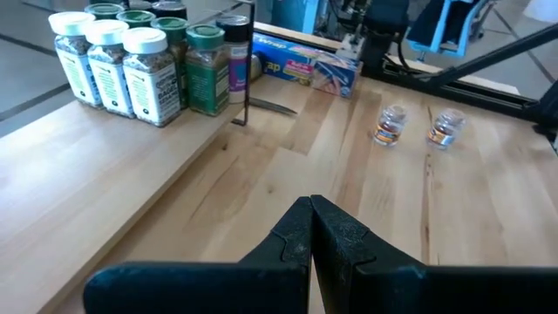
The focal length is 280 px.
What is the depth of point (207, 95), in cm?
35.9
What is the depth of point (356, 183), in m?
0.39
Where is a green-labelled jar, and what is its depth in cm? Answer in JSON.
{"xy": [206, 56], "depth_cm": 32.2}
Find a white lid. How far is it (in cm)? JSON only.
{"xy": [68, 22], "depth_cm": 30.0}
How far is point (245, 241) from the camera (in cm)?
30.2
